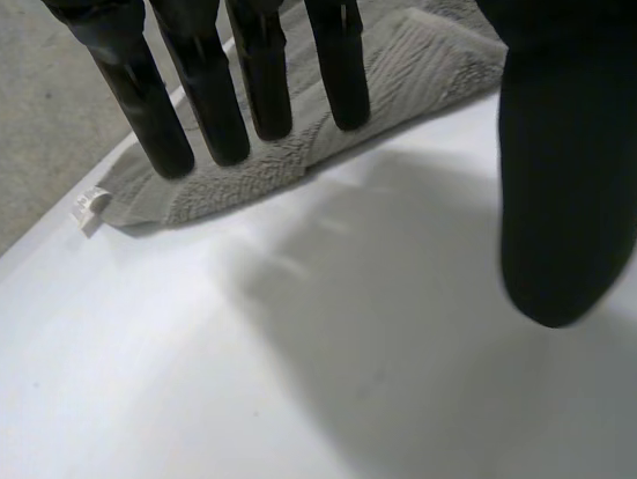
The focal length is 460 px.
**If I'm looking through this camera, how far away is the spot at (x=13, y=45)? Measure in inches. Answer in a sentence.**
The distance from the camera to the spot at (x=13, y=45) is 21.9 inches.

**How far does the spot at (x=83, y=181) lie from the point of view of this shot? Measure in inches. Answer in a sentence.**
From the lens, the spot at (x=83, y=181) is about 24.1 inches away.

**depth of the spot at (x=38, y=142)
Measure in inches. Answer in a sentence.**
The range from the camera to the spot at (x=38, y=142) is 23.1 inches.

